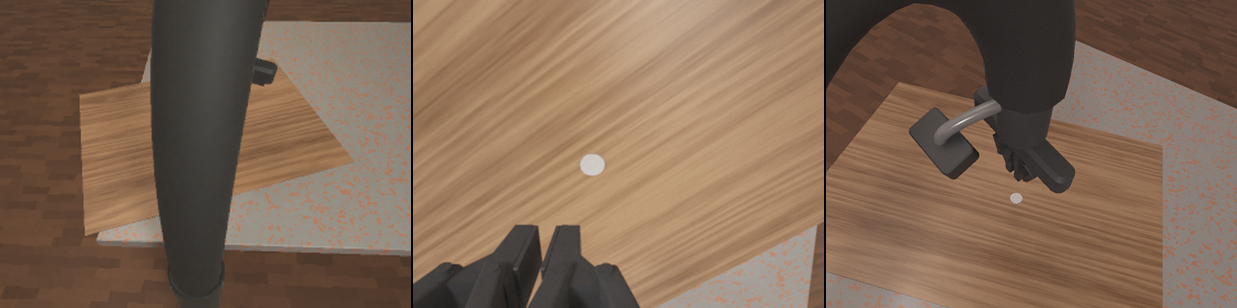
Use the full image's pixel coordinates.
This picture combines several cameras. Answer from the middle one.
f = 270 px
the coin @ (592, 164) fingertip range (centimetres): 11.4
